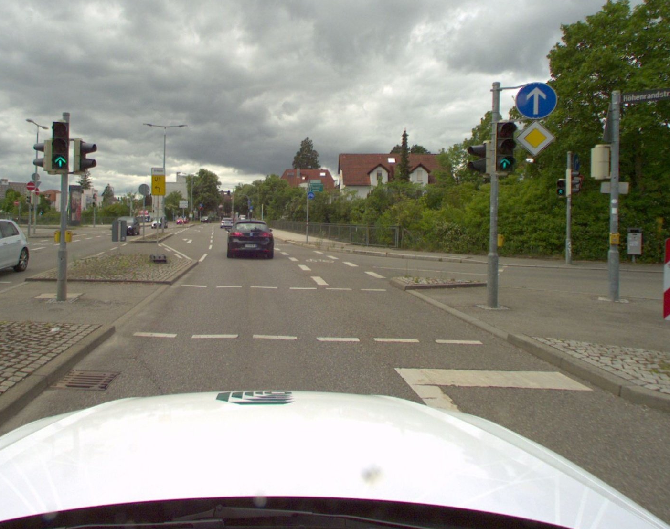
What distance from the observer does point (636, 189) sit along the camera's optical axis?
18.1m

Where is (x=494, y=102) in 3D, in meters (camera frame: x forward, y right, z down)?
(8.24, 2.61, -2.73)

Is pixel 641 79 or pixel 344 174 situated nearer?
pixel 641 79

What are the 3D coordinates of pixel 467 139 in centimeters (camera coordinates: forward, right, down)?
(5594, 1460, -1435)

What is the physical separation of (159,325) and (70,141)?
376 centimetres

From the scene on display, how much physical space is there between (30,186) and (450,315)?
1194 inches

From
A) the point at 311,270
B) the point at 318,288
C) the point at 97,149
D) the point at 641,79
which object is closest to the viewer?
the point at 97,149

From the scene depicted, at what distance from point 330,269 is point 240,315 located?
722 cm

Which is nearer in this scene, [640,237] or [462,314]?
[462,314]

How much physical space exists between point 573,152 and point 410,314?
1227cm

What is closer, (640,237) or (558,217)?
(640,237)

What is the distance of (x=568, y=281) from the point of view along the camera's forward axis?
1284cm

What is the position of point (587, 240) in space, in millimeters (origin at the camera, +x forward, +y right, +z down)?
(17958, 8417, -916)

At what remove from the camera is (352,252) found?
21340 mm

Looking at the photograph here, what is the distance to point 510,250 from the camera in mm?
19315

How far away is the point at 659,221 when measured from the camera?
1718 centimetres

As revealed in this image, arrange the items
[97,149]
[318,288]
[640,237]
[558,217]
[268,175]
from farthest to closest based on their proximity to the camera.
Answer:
1. [268,175]
2. [558,217]
3. [640,237]
4. [318,288]
5. [97,149]

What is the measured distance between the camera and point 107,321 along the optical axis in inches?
239

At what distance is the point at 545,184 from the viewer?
735 inches

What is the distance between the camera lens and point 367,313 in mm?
7621

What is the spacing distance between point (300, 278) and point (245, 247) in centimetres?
484

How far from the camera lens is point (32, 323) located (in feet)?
17.8

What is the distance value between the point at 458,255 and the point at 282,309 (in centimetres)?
1310
